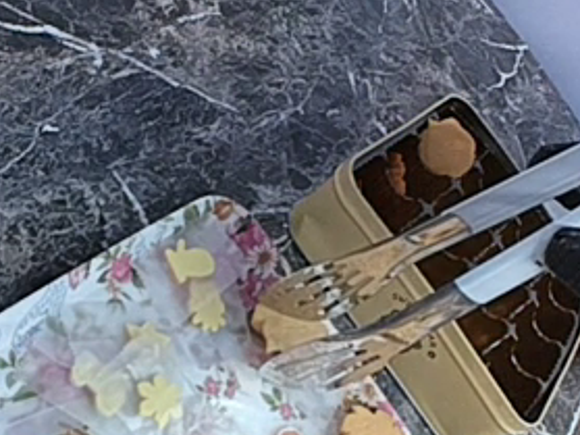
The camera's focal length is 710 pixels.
Depth order question: does the surface at (285, 167) come after the surface at (275, 292) going away from the camera?
1: Yes
2: No
1
Estimate the distance that separates the surface at (290, 90) and the surface at (285, 167).
1: 121 mm
2: 69 mm
3: 213 mm
4: 372 mm
2
Depth comparison between the surface at (163, 221) and the surface at (556, 352): which is farther?
1: the surface at (163, 221)
2: the surface at (556, 352)
2
the camera and the surface at (290, 90) more than 200 mm apart?
1: No
2: Yes
2
What's the camera's distance to the surface at (161, 313)?
1: 219 mm
2: 487 mm
3: 727 mm
4: 326 mm
4
I'd like to know the distance between the surface at (275, 292) and the surface at (556, 352).
1: 407 mm
2: 799 mm
3: 106 mm
4: 208 mm
4
